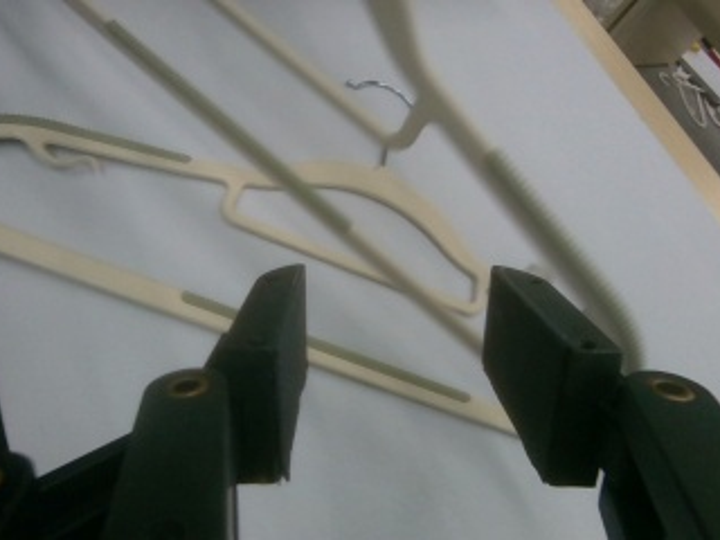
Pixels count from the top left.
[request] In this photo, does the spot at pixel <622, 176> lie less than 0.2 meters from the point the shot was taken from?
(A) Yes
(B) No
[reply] B
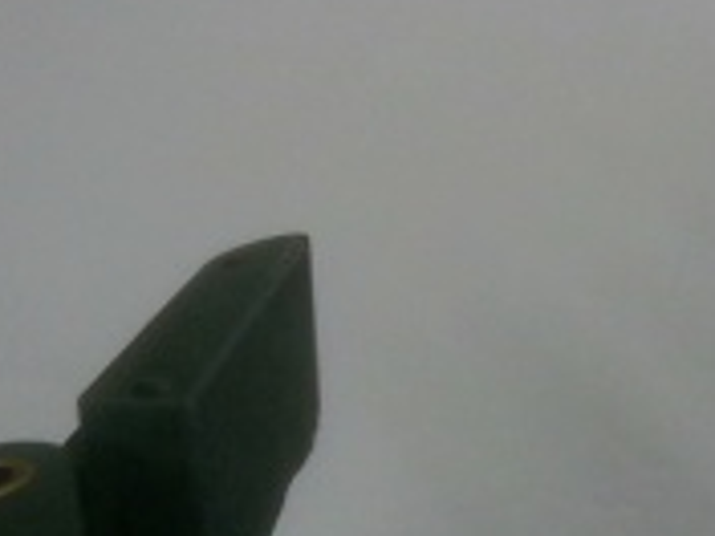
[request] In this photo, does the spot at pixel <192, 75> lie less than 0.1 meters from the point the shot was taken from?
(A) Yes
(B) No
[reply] B
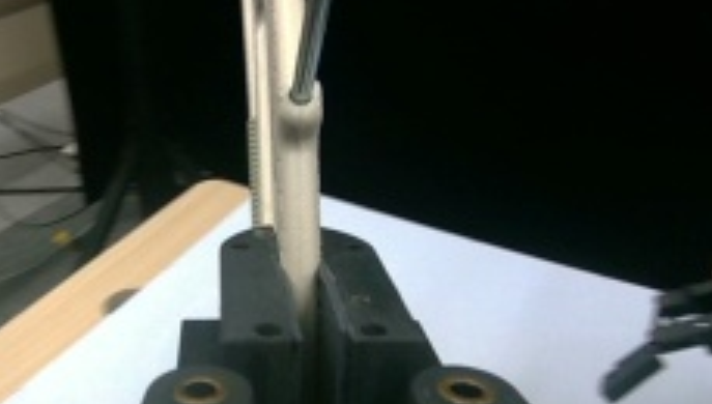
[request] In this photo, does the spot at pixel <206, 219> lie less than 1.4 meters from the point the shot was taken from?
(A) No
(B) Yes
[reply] B
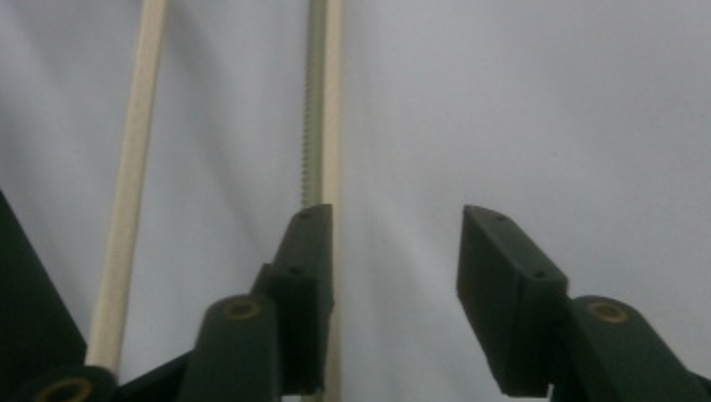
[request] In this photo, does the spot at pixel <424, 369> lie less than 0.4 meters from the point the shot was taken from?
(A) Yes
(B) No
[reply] A
